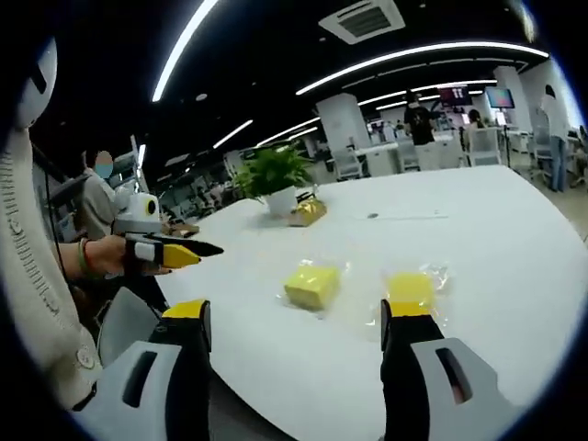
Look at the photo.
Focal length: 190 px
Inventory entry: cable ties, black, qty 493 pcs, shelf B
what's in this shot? A wide-angle view of an open office, with a potted plant and small yellow packets on a white table, gripper jaws in the foreground and people around the room.
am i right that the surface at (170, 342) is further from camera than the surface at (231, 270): Nope.
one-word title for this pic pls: Office
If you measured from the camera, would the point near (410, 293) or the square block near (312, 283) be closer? point near (410, 293)
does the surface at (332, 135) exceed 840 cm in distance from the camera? Nope.
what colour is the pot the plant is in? The pot is white.
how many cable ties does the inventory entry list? It lists 493 pcs.
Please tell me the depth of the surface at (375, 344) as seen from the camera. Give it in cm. 21
